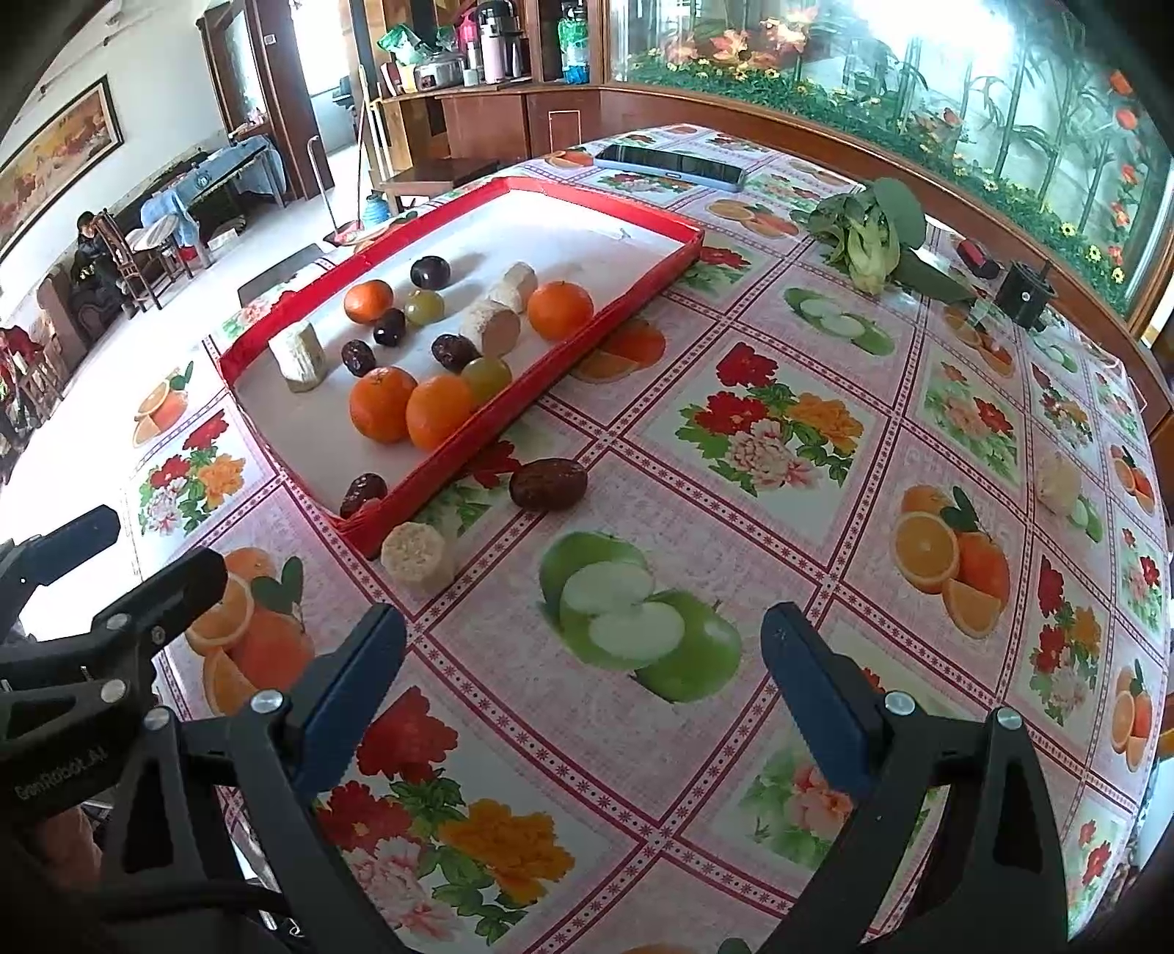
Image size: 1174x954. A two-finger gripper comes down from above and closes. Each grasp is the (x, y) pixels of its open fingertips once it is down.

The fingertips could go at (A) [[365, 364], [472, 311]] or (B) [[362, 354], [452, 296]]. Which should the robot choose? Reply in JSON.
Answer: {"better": "B", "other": "slips"}

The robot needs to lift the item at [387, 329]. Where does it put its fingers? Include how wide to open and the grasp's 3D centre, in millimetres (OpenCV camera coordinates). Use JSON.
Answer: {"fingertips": [[359, 351], [460, 299]], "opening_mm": 73, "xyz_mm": [-108, -100, 256]}

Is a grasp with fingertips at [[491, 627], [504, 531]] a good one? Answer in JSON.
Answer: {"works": false, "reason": "misses"}

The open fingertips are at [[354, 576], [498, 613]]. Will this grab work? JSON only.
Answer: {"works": false, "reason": "blocked"}

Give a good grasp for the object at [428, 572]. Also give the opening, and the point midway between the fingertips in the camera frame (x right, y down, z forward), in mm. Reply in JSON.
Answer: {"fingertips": [[387, 608], [471, 534]], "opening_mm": 46, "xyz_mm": [-61, 34, 169]}

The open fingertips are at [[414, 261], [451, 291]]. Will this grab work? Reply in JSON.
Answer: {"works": true}

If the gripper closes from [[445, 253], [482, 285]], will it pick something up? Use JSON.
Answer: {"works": false, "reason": "slips"}

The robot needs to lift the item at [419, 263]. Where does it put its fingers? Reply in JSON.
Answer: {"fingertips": [[401, 291], [459, 260]]}

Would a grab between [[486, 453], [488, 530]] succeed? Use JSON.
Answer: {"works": false, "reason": "misses"}

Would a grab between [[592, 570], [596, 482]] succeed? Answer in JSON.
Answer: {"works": false, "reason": "finger_hits_object"}

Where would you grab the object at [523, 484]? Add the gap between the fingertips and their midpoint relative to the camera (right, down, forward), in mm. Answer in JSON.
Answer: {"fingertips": [[547, 451], [552, 530]], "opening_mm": 39, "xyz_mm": [-14, 2, 192]}

